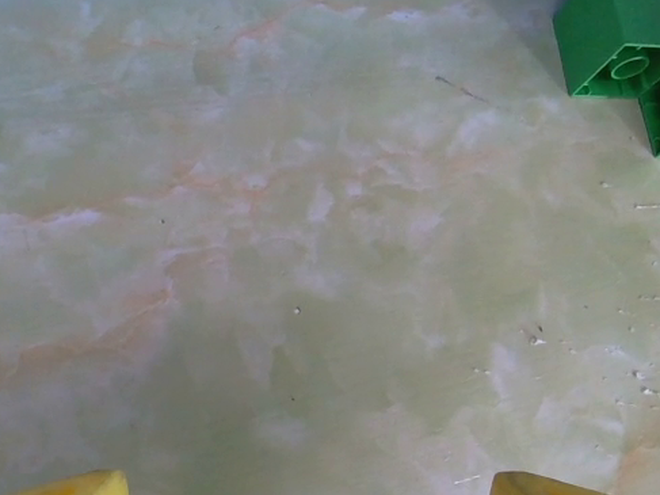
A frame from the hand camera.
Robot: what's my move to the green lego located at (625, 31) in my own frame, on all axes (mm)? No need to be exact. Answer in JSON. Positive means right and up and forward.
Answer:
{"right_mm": 112, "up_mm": 64, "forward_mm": 146}
